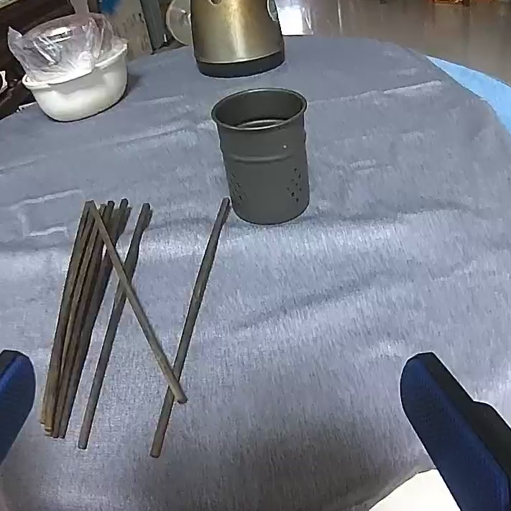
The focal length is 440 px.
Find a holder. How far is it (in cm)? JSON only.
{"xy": [264, 163], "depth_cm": 35.5}
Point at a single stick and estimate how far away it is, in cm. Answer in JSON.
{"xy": [189, 325], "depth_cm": 32.0}
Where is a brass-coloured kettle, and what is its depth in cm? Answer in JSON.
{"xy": [236, 20], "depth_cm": 63.9}
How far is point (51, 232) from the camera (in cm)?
44.3
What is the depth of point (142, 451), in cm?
24.9
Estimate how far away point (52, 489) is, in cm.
23.3
